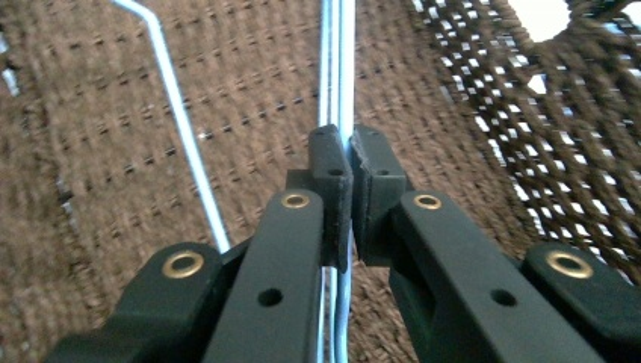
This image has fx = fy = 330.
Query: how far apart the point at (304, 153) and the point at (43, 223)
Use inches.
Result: 5.1 in.
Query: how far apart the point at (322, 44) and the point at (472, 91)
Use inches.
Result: 4.1 in.
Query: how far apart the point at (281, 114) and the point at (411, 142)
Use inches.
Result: 3.4 in.
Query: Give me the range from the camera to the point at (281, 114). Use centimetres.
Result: 20.2 cm.
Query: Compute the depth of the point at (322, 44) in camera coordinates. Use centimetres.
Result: 21.4 cm.
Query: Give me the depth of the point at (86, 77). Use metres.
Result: 0.179 m.
